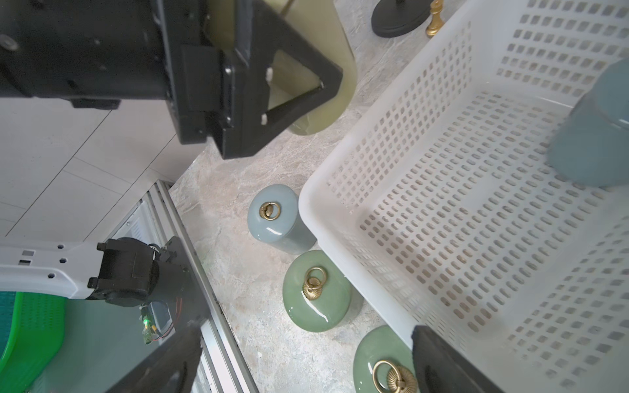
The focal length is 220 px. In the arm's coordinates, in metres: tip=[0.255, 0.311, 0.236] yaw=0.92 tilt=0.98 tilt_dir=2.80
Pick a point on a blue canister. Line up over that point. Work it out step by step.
Blue canister: pixel (276, 224)
Where the gripper would land: (379, 326)
Offset right in the picture: about -0.100 m
Offset up in the picture: about 0.108 m
Picture right, in the arm's axes = (cos(yaw), sin(yaw)) = (cos(0.92), sin(0.92)) = (0.606, 0.796)
Picture up, in the arm's axes = (-sin(yaw), cos(yaw)) = (-0.796, 0.606)
Move = offset right * picture right + offset up * picture up = -0.100 * (0.606, 0.796) + 0.108 * (-0.796, 0.606) = (-0.147, -0.014) m
New position = tip + move = (0.255, 0.311) + (-0.147, -0.014) = (0.108, 0.297) m
Length of the move = sqrt((-0.147)^2 + (-0.014)^2) = 0.148 m
Lined up before moving (within 0.02 m)? 0.148 >= 0.02, so no
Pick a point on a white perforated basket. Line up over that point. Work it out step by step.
White perforated basket: pixel (477, 247)
Where the gripper would land: (379, 326)
Offset right in the picture: about 0.124 m
Offset up in the picture: about 0.081 m
Picture right, in the arm's axes = (cos(yaw), sin(yaw)) = (cos(0.92), sin(0.92)) = (0.606, 0.796)
Picture up, in the arm's axes = (-sin(yaw), cos(yaw)) = (-0.796, 0.606)
Move = offset right * picture right + offset up * picture up = 0.124 * (0.606, 0.796) + 0.081 * (-0.796, 0.606) = (0.011, 0.148) m
New position = tip + move = (0.255, 0.311) + (0.011, 0.148) = (0.266, 0.459) m
Length of the move = sqrt(0.011^2 + 0.148^2) = 0.148 m
Lined up before moving (within 0.02 m)? 0.148 >= 0.02, so no
